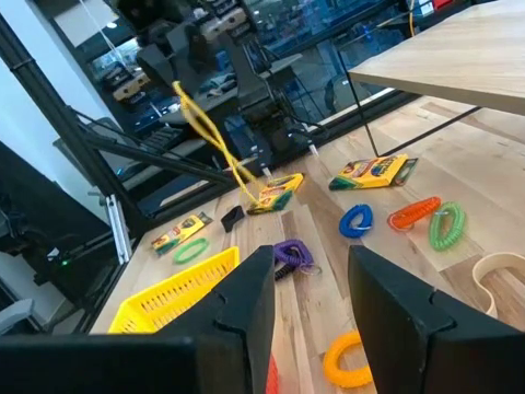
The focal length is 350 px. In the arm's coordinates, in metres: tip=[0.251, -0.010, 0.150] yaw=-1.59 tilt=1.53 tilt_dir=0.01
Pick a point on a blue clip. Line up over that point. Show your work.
Blue clip: pixel (357, 219)
Where the gripper would land: below the image
Error right in the image: about 0.004 m
Error up in the image: about 0.297 m
Image right, in the arm's axes = (cos(yaw), sin(yaw)) = (cos(-1.59), sin(-1.59)) = (-0.019, -1.000)
Image up, in the arm's axes = (-sin(yaw), cos(yaw)) = (1.000, -0.019)
Move = error right * image right + error up * image up = 0.004 * (-0.019, -1.000) + 0.297 * (1.000, -0.019) = (0.297, -0.010) m
New position = tip + move = (0.251, -0.010) + (0.297, -0.010) = (0.548, -0.020) m
Length of the move = sqrt(0.297^2 + (-0.010)^2) = 0.297 m
Lined up already (within 0.02 m)? 0.297 >= 0.02, so no
